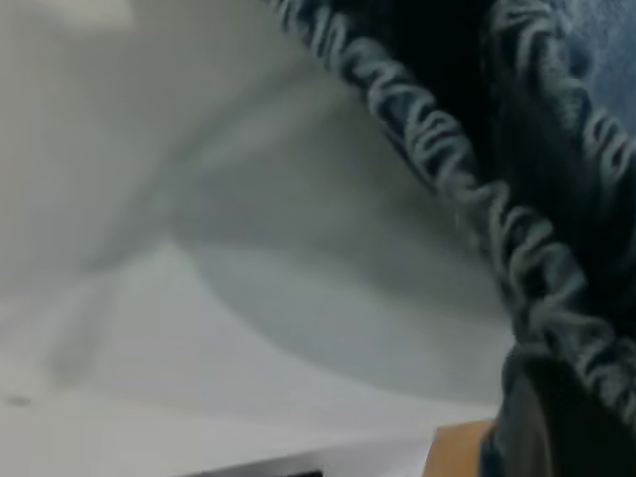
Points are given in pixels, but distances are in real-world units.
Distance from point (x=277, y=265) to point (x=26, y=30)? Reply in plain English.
The direct distance between point (x=26, y=30) and point (x=277, y=265) works out to 9.2 cm.
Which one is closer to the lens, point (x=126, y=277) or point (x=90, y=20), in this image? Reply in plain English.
Between point (x=126, y=277) and point (x=90, y=20), the one that comes first in depth is point (x=90, y=20).
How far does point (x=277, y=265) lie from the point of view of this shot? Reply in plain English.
Point (x=277, y=265) lies at roughly 22.9 cm from the camera.
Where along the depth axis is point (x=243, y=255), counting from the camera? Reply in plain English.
Point (x=243, y=255) appears at a camera distance of 22.1 cm.
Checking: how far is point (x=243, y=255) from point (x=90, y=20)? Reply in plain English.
The distance from point (x=243, y=255) to point (x=90, y=20) is 7.5 cm.
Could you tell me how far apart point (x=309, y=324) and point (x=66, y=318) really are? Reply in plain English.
The Euclidean distance from point (x=309, y=324) to point (x=66, y=318) measures 7.4 cm.
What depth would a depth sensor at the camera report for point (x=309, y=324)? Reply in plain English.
The estimated depth of point (x=309, y=324) from the camera is 24.5 cm.
